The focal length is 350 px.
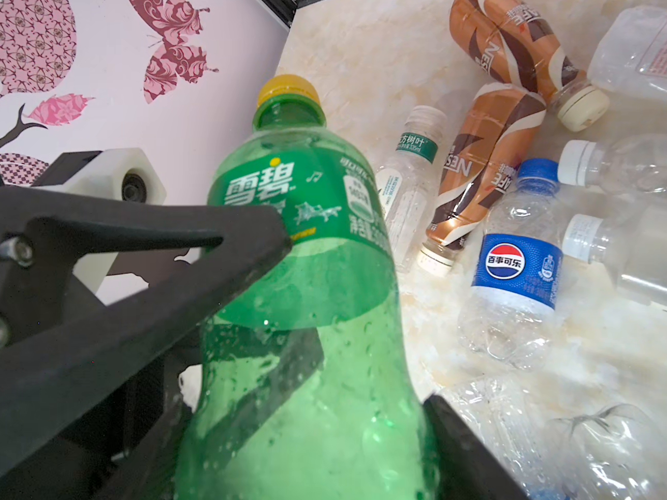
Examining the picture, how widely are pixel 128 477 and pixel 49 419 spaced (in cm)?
1.8

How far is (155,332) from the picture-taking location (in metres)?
0.072

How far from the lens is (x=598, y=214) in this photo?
294 millimetres

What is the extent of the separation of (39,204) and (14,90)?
0.493 meters

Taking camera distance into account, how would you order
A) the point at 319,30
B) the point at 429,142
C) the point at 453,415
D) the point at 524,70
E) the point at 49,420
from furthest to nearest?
1. the point at 319,30
2. the point at 429,142
3. the point at 524,70
4. the point at 453,415
5. the point at 49,420

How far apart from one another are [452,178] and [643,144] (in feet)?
0.454

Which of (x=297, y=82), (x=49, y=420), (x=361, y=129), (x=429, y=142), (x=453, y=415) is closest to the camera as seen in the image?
(x=49, y=420)

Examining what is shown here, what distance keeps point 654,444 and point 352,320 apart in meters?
0.281

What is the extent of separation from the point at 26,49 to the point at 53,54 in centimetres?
2.9

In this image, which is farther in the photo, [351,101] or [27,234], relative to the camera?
[351,101]

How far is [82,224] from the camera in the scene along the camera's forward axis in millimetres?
85

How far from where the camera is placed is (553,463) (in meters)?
0.281

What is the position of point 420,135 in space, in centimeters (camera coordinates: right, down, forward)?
(8.7, -11.0, 35.2)

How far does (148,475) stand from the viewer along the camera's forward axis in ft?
0.231

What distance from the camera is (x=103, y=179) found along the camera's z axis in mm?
141

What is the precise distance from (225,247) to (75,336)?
1.34 inches

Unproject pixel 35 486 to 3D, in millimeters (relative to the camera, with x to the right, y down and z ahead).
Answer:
(-72, 53, 84)

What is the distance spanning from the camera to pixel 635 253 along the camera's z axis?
9.26 inches

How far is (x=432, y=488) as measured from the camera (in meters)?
0.080

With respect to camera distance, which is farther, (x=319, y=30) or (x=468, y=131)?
(x=319, y=30)

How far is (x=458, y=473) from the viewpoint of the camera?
7.9 cm

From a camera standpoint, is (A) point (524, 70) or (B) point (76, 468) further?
(A) point (524, 70)

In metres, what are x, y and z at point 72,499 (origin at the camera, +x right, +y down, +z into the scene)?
(-0.071, 0.062, 0.094)
